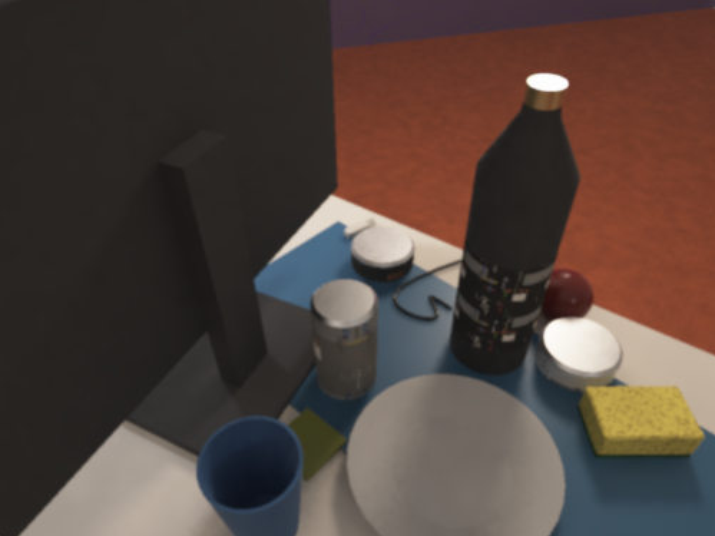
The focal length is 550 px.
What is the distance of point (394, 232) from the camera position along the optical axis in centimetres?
74.5

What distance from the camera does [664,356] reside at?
0.627m

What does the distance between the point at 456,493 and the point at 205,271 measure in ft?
0.998

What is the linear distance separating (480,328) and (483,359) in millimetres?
45

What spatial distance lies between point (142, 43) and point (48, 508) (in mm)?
421

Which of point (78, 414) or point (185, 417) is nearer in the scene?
point (78, 414)

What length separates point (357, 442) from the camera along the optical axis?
1.719 ft

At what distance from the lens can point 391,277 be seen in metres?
0.712

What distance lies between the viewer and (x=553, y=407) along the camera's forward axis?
1.881 feet

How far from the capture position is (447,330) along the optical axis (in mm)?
657

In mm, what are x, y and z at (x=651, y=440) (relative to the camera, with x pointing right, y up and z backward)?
(271, -160, -508)

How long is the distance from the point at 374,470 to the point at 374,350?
0.379 ft

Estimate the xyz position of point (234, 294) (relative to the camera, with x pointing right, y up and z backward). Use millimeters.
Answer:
(-118, -26, -520)

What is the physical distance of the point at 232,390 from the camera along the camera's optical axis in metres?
0.581

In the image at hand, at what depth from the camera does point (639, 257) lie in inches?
76.95

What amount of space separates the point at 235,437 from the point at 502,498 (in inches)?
9.75

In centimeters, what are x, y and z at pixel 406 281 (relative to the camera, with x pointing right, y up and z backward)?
(6.4, -1.9, -72.3)

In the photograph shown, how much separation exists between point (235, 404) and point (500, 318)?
287mm

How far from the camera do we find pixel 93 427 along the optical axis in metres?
0.431
